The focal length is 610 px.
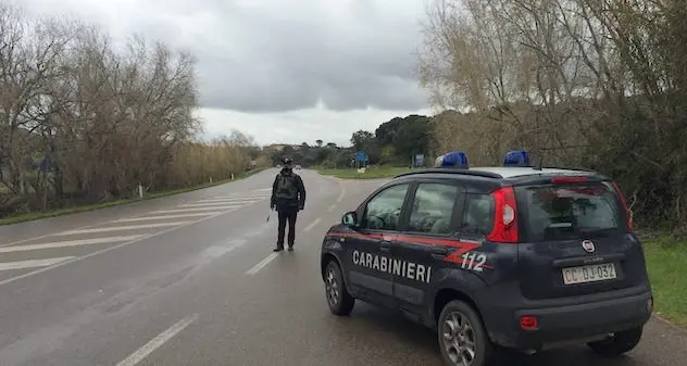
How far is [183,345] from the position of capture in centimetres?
598

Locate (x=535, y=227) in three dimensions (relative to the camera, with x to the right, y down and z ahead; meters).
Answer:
(1.52, 0.35, 4.82)

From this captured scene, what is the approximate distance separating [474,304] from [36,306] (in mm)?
5841

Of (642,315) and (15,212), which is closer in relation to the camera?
(642,315)

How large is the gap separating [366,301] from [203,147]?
63.9 metres

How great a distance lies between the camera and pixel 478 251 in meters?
4.86

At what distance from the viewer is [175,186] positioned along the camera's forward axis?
5481 cm

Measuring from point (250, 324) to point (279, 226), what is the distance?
5.60m

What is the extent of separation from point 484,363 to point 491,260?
83 centimetres

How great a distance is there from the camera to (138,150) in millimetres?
41219

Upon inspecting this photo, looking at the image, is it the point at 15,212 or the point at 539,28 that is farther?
the point at 15,212

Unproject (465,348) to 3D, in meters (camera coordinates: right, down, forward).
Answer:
(1.00, 1.35, 4.98)

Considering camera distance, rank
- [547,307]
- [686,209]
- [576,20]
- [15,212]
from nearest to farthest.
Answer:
1. [547,307]
2. [686,209]
3. [576,20]
4. [15,212]

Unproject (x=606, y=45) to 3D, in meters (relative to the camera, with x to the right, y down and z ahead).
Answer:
(5.91, -3.11, 13.70)

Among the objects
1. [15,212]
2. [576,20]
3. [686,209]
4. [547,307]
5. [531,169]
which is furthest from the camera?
[15,212]

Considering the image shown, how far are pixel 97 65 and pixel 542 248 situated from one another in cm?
3840

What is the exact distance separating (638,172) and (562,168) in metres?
7.38

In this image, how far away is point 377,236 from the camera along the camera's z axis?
20.7ft

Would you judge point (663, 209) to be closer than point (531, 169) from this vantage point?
No

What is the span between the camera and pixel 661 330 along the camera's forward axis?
621cm

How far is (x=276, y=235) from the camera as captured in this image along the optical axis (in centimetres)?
1501

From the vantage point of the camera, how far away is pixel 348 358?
18.1ft

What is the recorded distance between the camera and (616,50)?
39.1 ft
